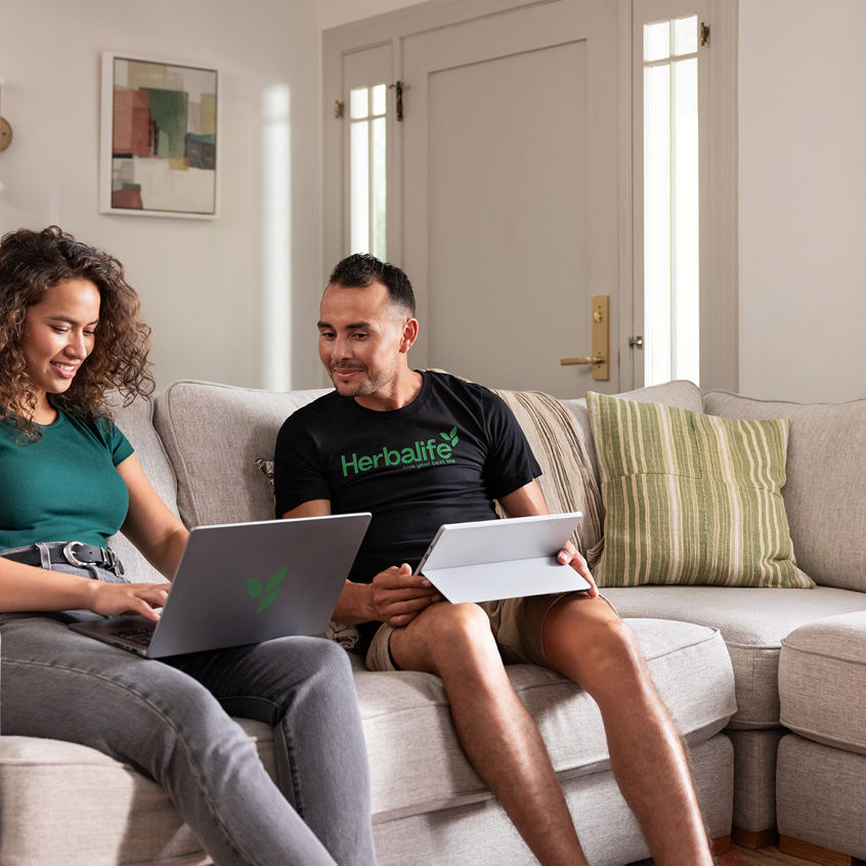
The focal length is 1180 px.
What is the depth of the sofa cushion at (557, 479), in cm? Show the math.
Endpoints: (515, 391), (594, 565)
True size: about 42.5 cm
Apparent size = sqrt((594 - 515)^2 + (565 - 391)^2) = 191 px
Depth = focal length * true size / apparent size = 1180 * 42.5 / 191 = 262.6 cm
